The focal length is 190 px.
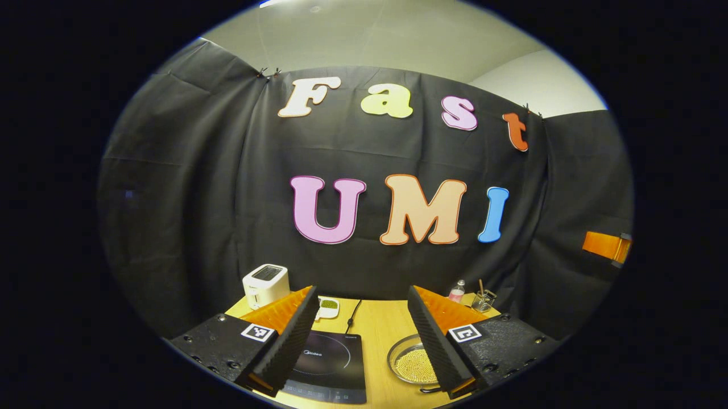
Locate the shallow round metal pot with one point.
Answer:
(410,363)

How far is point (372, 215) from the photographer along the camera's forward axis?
694mm

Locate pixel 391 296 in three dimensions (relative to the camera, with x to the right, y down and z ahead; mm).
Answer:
(123, 447, 719)

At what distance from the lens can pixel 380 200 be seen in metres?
0.691

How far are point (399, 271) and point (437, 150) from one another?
59.0cm

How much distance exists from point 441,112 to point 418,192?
1.436 feet

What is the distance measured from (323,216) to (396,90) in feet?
2.411

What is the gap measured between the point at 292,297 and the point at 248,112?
99.5 cm

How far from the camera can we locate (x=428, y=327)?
81mm

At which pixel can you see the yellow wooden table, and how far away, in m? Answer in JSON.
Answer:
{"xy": [380, 327], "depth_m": 0.524}

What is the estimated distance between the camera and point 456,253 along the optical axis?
2.303 feet

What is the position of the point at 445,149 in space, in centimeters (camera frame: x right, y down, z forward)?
(33.5, -28.0, 65.7)

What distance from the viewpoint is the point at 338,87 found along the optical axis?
2.213ft

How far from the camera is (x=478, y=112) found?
609 millimetres

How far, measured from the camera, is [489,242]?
68.4 cm

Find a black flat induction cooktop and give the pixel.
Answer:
[330,366]

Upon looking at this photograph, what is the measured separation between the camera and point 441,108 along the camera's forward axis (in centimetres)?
64.2
